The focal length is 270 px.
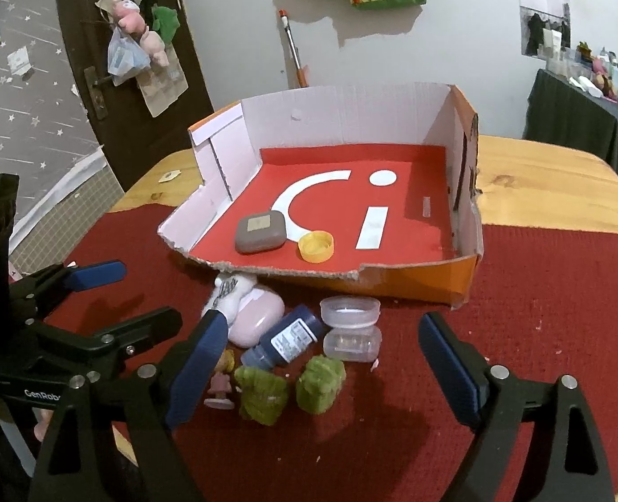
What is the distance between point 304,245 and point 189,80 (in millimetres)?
1567

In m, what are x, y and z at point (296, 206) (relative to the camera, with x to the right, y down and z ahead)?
(-0.014, -0.050, 0.303)

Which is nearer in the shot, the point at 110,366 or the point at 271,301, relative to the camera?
the point at 110,366

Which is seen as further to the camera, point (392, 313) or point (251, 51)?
point (251, 51)

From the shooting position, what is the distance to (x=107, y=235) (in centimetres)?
38.1

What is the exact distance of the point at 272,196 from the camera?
32.8 cm

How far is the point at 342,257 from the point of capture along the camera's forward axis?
231 millimetres

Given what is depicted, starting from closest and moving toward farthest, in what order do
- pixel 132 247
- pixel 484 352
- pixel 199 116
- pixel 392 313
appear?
pixel 484 352
pixel 392 313
pixel 132 247
pixel 199 116

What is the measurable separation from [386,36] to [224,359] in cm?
134.9

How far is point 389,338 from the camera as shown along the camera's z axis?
176 millimetres

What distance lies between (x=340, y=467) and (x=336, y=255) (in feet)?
0.546

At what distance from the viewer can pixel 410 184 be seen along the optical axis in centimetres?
28.7

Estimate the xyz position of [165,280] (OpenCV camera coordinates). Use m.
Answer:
(-0.154, 0.033, 0.266)

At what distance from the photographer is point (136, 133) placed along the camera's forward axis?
40.36 inches

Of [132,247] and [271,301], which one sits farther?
[132,247]

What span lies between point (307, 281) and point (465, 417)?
135mm

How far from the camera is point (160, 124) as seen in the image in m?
1.155

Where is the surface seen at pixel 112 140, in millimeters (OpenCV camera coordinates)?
(-873, -470, 909)

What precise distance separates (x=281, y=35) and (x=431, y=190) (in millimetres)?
1312

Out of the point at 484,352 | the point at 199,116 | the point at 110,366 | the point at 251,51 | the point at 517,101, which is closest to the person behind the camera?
the point at 110,366

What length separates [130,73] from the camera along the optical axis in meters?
0.835

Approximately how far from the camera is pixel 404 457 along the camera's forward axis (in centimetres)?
11.8

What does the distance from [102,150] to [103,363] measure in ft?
3.945
